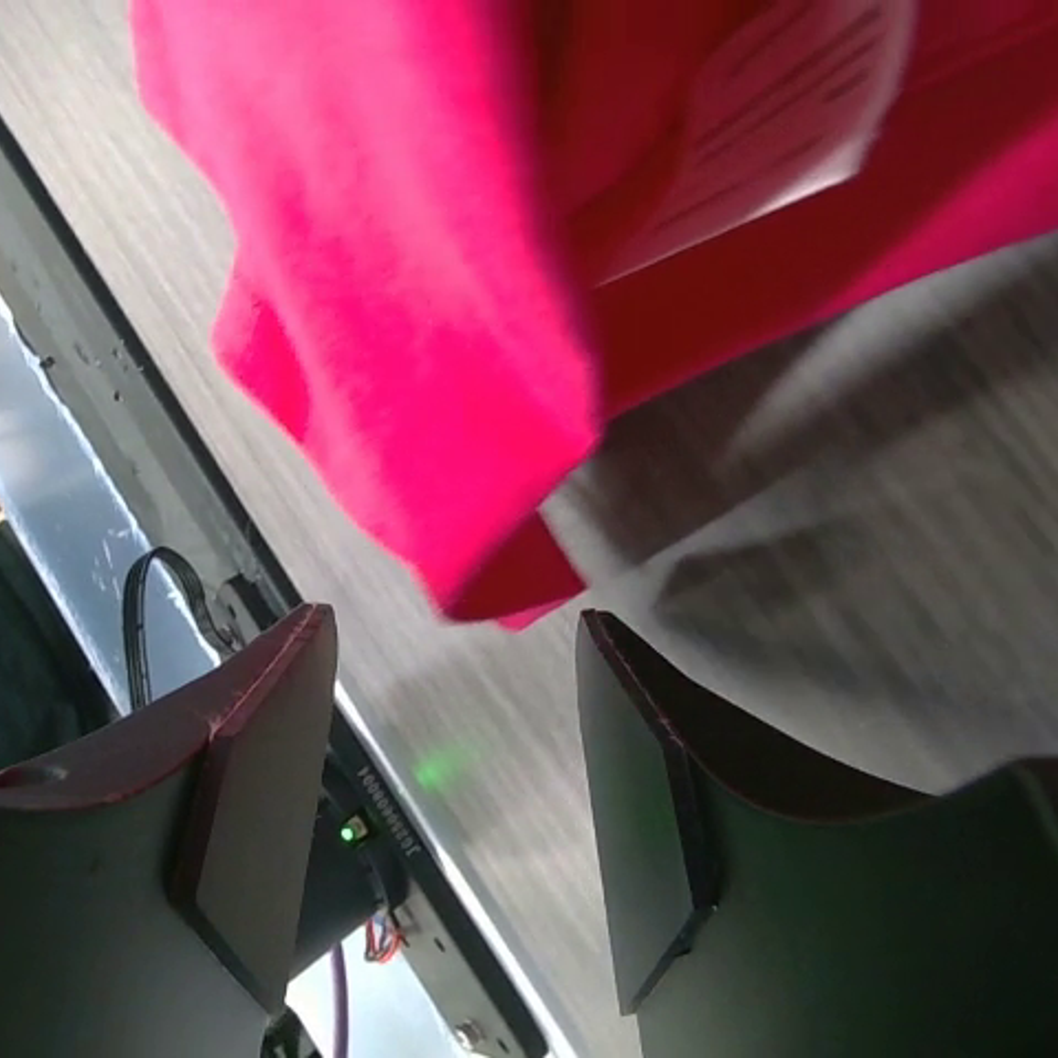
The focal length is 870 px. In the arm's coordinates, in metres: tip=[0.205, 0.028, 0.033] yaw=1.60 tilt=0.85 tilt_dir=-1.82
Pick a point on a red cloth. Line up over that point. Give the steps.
Red cloth: at (494, 120)
Spot straight below the gripper: (562, 560)
Error right in the picture ≈ 0.013 m (measured in the arm's xy plane; from this camera angle, the point appears left of the landing spot)
Error up in the picture ≈ 0.085 m
Picture right, in the arm's axes = (cos(yaw), sin(yaw)) = (cos(1.60), sin(1.60)) = (-0.029, 1.000)
Picture up, in the arm's axes = (-sin(yaw), cos(yaw)) = (-1.000, -0.029)
Move = error right × picture right + error up × picture up = 0.013 × (-0.029, 1.000) + 0.085 × (-1.000, -0.029) = (-0.085, 0.011) m
New position = tip + move = (0.205, 0.028) + (-0.085, 0.011) = (0.120, 0.039) m
Distance to move = √((-0.085)² + 0.011²) = 0.086 m
Lined up before the move (within 0.02 m)? 0.086 ≥ 0.02, so no
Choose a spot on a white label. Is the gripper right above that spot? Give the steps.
White label: at (787, 104)
Spot straight below the gripper: (562, 560)
Error right in the picture ≈ 0.036 m
Error up in the picture ≈ 0.088 m
Picture right, in the arm's axes = (cos(yaw), sin(yaw)) = (cos(1.60), sin(1.60)) = (-0.029, 1.000)
Picture up, in the arm's axes = (-sin(yaw), cos(yaw)) = (-1.000, -0.029)
Move = error right × picture right + error up × picture up = 0.036 × (-0.029, 1.000) + 0.088 × (-1.000, -0.029) = (-0.089, 0.033) m
New position = tip + move = (0.205, 0.028) + (-0.089, 0.033) = (0.116, 0.061) m
Distance to move = √((-0.089)² + 0.033²) = 0.095 m
Lined up (within 0.02 m)? 0.095 ≥ 0.02, so no
